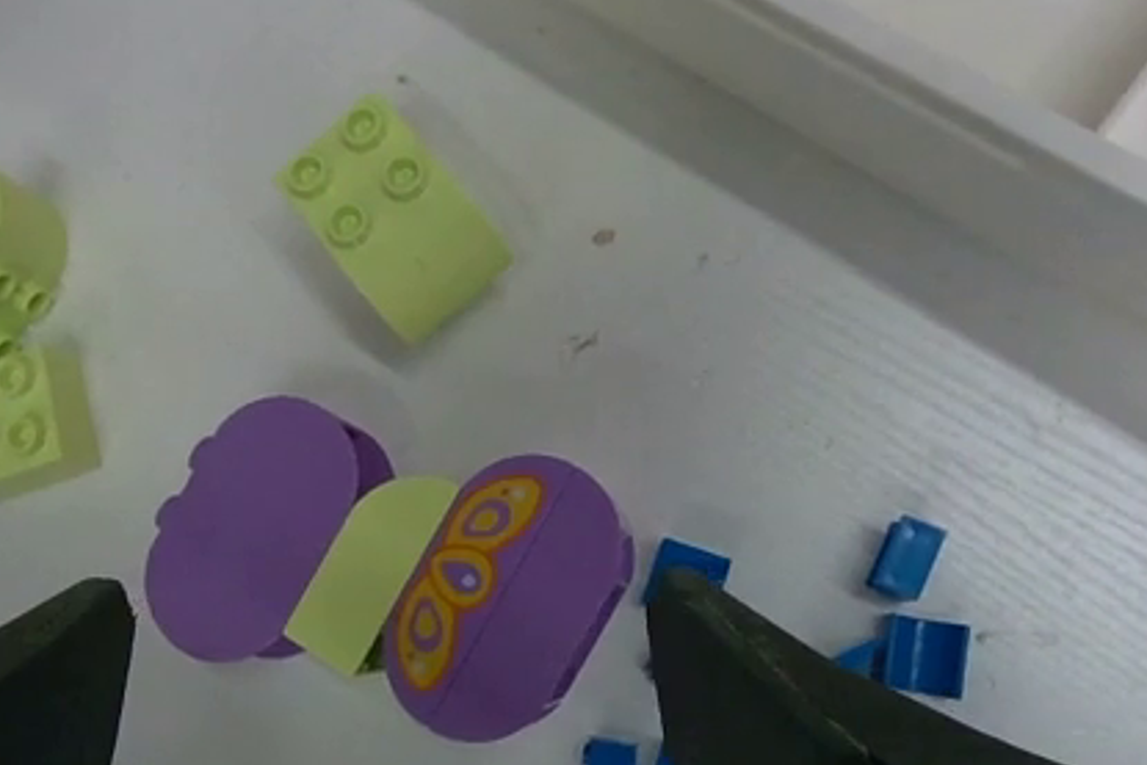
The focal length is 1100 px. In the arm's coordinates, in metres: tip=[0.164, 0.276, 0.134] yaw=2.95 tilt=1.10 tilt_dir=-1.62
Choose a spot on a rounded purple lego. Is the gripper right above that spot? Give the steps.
Rounded purple lego: pixel (520, 578)
Where the gripper would land: (504, 627)
Offset right in the image ≈ 0.004 m
Offset up in the image ≈ 0.010 m
Image right, in the arm's axes = (cos(yaw), sin(yaw)) = (cos(2.95), sin(2.95)) = (-0.982, 0.190)
Image up, in the arm's axes = (-sin(yaw), cos(yaw)) = (-0.190, -0.982)
Move = offset right × image right + offset up × image up = 0.004 × (-0.982, 0.190) + 0.010 × (-0.190, -0.982) = (-0.006, -0.009) m
Goal = tip + move = (0.164, 0.276) + (-0.006, -0.009) = (0.158, 0.267) m
Distance to move = √((-0.006)² + (-0.009)²) = 0.011 m
Lined up (within 0.02 m)? 0.011 < 0.02, so yes
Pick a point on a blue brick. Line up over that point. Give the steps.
Blue brick: pixel (902, 570)
Where the gripper would land: (504, 627)
Offset right in the image ≈ 0.080 m
Offset up in the image ≈ 0.011 m
Image right, in the arm's axes = (cos(yaw), sin(yaw)) = (cos(2.95), sin(2.95)) = (-0.982, 0.190)
Image up, in the arm's axes = (-sin(yaw), cos(yaw)) = (-0.190, -0.982)
Move = offset right × image right + offset up × image up = 0.080 × (-0.982, 0.190) + 0.011 × (-0.190, -0.982) = (-0.081, 0.004) m
Goal = tip + move = (0.164, 0.276) + (-0.081, 0.004) = (0.083, 0.280) m
Distance to move = √((-0.081)² + 0.004²) = 0.081 m
Already lined up (within 0.02 m)? 0.081 ≥ 0.02, so no
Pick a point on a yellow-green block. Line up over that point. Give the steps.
Yellow-green block: pixel (393, 214)
Where the gripper would land: (504, 627)
Offset right in the image ≈ -0.020 m
Offset up in the image ≈ 0.090 m
Image right, in the arm's axes = (cos(yaw), sin(yaw)) = (cos(2.95), sin(2.95)) = (-0.982, 0.190)
Image up, in the arm's axes = (-sin(yaw), cos(yaw)) = (-0.190, -0.982)
Move = offset right × image right + offset up × image up = -0.020 × (-0.982, 0.190) + 0.090 × (-0.190, -0.982) = (0.003, -0.092) m
Goal = tip + move = (0.164, 0.276) + (0.003, -0.092) = (0.167, 0.184) m
Distance to move = √(0.003² + (-0.092)²) = 0.092 m
Already lined up (within 0.02 m)? 0.092 ≥ 0.02, so no
